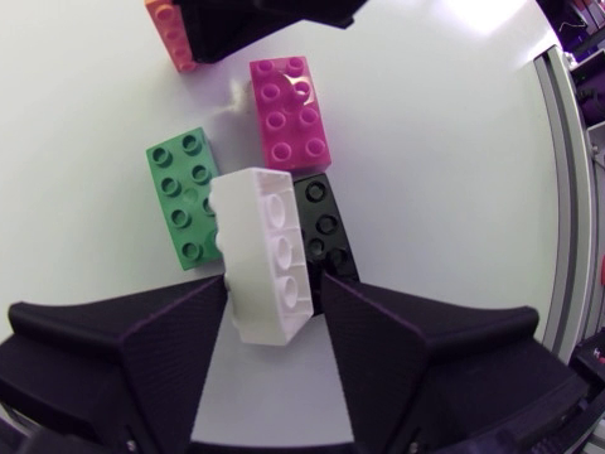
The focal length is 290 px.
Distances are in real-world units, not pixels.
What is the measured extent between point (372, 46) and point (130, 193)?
0.590ft

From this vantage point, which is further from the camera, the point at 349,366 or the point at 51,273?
the point at 51,273

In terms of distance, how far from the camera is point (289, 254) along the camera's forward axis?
0.127 meters

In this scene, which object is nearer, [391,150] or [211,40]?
[211,40]

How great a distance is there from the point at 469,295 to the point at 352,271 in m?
0.096

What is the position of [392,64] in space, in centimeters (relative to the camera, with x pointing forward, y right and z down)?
(16.2, 6.3, -10.5)

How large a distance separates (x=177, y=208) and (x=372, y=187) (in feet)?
0.339

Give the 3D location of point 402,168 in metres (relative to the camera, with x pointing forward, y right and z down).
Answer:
(0.159, 0.060, -0.033)

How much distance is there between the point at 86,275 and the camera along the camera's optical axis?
13.3cm

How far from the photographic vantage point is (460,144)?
16.6 centimetres

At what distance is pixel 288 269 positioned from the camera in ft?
0.410

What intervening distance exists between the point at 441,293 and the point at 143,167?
192 millimetres

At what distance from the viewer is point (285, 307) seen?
124mm

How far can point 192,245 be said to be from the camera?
0.405ft

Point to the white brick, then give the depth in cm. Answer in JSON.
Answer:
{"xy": [265, 257], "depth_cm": 11.9}

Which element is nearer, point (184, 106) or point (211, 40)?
point (211, 40)

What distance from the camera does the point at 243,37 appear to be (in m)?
0.088

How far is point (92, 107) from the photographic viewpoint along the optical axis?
13.6 centimetres
